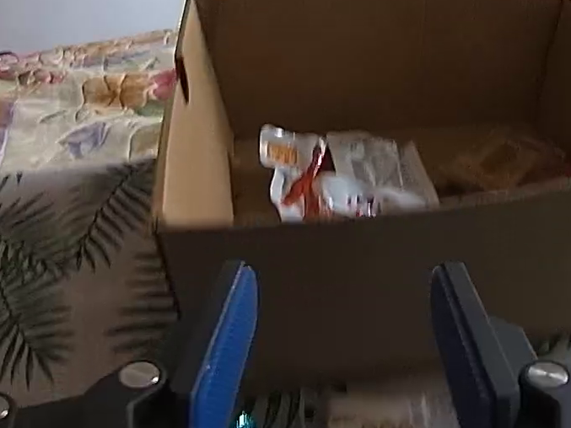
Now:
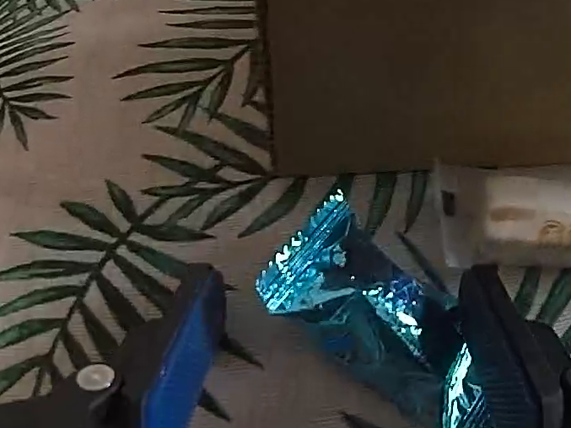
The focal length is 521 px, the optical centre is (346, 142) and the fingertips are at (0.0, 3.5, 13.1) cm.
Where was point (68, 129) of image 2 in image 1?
[79, 370]
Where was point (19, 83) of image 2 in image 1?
[38, 336]
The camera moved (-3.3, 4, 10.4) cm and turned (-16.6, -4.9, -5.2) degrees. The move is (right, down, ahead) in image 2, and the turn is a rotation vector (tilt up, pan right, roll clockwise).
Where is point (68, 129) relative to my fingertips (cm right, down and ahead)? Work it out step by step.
Match in image 1: (79, 370)
Lens distortion: too large to triangulate
Depth by eye ≈ 15.2 cm
Right of the camera ≈ -9.0 cm
Down from the camera ≈ -0.4 cm
Offset = (right, down, depth) - fingertips = (-9.0, -0.4, 15.2) - (0.0, 3.5, 13.1) = (-9.0, -3.9, 2.1) cm
Is that point where the fingertips would close? no
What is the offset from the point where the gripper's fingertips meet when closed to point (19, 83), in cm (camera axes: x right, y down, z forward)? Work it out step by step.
Match in image 1: (38, 336)
Lens distortion: too large to triangulate
Depth by eye ≈ 16.4 cm
Right of the camera ≈ -12.1 cm
Down from the camera ≈ -2.2 cm
Offset = (right, down, depth) - fingertips = (-12.1, -2.2, 16.4) - (0.0, 3.5, 13.1) = (-12.1, -5.7, 3.3) cm
Is that point where the fingertips would close? no
